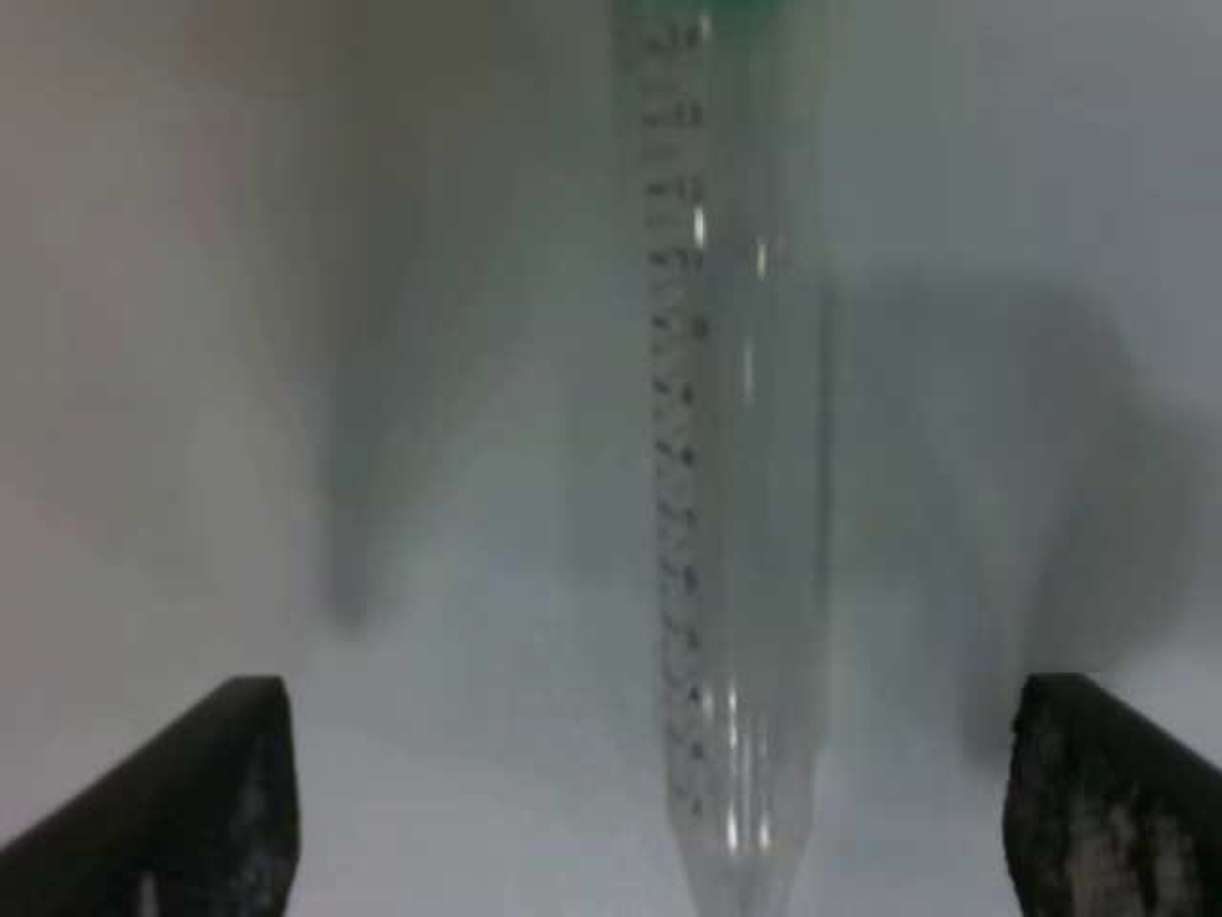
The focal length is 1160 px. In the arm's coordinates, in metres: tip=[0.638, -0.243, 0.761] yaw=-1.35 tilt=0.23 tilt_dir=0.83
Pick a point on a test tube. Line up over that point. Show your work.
Test tube: at (732, 480)
Going straight down, the gripper lands at: (646, 704)
Gap right in the picture ≈ 0.009 m
Gap up in the picture ≈ 0.027 m
Picture right, in the arm's axes = (cos(yaw), sin(yaw)) = (cos(-1.35), sin(-1.35)) = (0.219, -0.976)
Picture up, in the arm's axes = (-sin(yaw), cos(yaw)) = (0.976, 0.219)
Move = gap right × picture right + gap up × picture up = 0.009 × (0.219, -0.976) + 0.027 × (0.976, 0.219) = (0.028, -0.003) m
Goal = tip + move = (0.638, -0.243) + (0.028, -0.003) = (0.666, -0.246) m
Length of the move = √(0.028² + (-0.003)²) = 0.028 m
Lined up before the move (within 0.02 m)? 0.028 ≥ 0.02, so no
